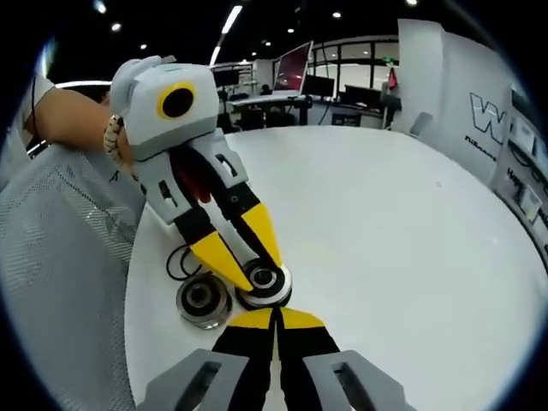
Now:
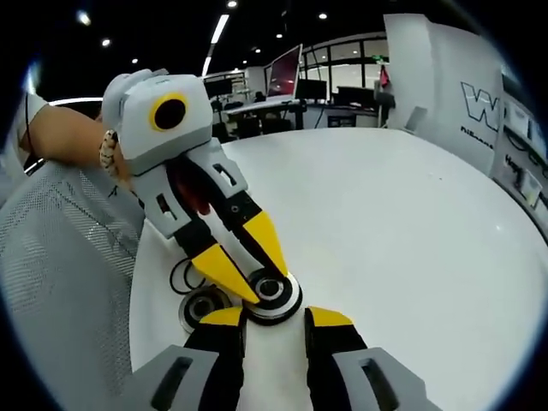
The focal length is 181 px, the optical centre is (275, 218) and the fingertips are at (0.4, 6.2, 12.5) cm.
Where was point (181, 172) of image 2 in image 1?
[183, 160]
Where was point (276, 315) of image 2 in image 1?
[268, 303]
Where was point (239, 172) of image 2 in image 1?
[240, 163]
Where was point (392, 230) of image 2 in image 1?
[388, 231]
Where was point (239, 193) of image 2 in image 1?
[239, 184]
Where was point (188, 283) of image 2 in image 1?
[184, 270]
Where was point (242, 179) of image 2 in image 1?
[243, 170]
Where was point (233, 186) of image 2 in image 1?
[234, 176]
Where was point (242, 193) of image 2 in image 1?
[242, 185]
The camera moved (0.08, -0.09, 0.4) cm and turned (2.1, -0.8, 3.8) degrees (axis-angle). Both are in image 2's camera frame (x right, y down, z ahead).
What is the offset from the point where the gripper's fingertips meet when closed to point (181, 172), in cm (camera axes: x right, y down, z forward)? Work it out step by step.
Match in image 1: (183, 160)
Lens distortion: too large to triangulate
Depth ≈ 13.9 cm
Right of the camera ≈ -8.3 cm
Down from the camera ≈ -4.0 cm
Offset = (right, down, depth) − fingertips = (-8.3, -4.0, 13.9) − (0.4, 6.2, 12.5) = (-8.7, -10.2, 1.4) cm
Between the fingers? no
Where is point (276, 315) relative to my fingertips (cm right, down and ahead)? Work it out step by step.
Match in image 1: (268, 303)
Lens distortion: small
With the camera's turn undone = (268, 303) rotated by (-2.1, 0.8, -3.8) degrees = (276, 311)
Parallax in y = 311 − 315 = -4 px, too small to triangulate
Depth ≈ 10.7 cm
Right of the camera ≈ 0.0 cm
Down from the camera ≈ 6.4 cm
Offset = (right, down, depth) − fingertips = (0.0, 6.4, 10.7) − (0.4, 6.2, 12.5) = (-0.4, 0.2, -1.8) cm
Between the fingers? yes
